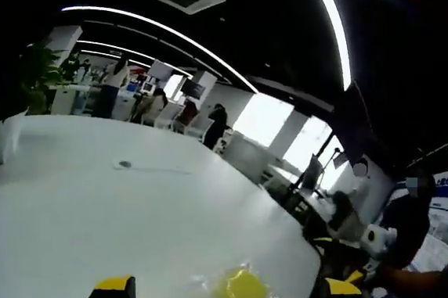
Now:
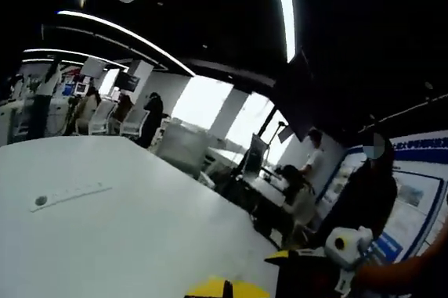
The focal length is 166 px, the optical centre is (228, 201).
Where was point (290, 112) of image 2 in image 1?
[345, 138]
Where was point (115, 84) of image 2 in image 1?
[181, 90]
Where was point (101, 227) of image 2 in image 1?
[182, 197]
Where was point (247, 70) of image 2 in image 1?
[308, 92]
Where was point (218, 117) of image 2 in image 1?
[278, 137]
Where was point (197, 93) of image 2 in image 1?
[260, 110]
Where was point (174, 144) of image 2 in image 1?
[234, 156]
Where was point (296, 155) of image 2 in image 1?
[348, 183]
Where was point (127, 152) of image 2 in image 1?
[199, 151]
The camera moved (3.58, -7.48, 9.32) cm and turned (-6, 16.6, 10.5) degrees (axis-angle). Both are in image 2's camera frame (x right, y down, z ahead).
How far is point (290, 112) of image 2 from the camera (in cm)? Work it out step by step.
Same point in image 1: (345, 138)
Lens distortion: too large to triangulate
Depth by eye ≈ 71.6 cm
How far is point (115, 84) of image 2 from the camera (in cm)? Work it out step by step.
Same point in image 1: (181, 90)
Lens distortion: too large to triangulate
Depth by eye ≈ 186.9 cm
